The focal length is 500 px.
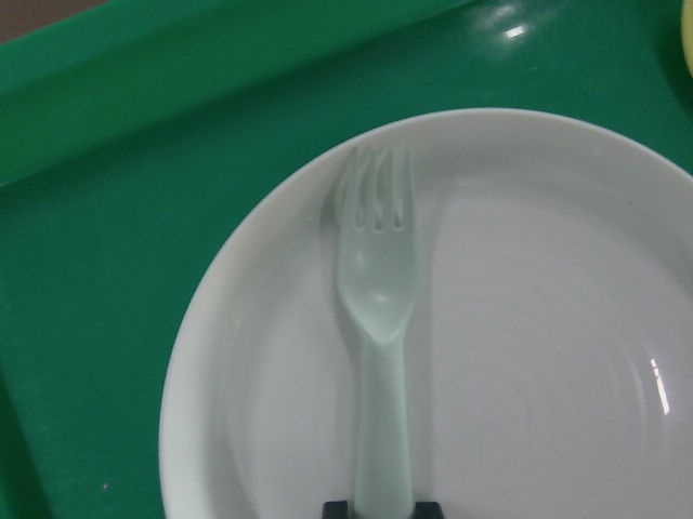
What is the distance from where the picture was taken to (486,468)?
151 millimetres

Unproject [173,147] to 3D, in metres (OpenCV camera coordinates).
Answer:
(-0.057, -0.038, 0.166)

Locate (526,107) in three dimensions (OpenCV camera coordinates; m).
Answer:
(0.060, -0.051, 0.167)

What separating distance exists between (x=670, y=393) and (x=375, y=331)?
0.298 ft

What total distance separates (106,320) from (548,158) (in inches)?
5.74

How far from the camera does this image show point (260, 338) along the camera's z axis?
152 mm

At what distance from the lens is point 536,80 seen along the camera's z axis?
0.167m

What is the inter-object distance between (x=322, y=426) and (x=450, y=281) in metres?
0.059

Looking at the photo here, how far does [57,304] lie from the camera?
0.163 metres

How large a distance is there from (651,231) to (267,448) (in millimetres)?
131

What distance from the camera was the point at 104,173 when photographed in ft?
0.543

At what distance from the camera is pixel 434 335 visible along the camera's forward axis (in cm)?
15.4

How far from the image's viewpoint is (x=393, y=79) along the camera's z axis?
167mm

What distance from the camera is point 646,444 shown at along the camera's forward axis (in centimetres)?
15.0

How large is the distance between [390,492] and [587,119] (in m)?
0.134

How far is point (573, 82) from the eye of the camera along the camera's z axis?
16.7 cm

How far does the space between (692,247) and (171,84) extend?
0.529 ft

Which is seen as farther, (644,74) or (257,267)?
(644,74)

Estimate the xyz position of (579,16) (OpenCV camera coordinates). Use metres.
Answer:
(0.079, -0.083, 0.169)
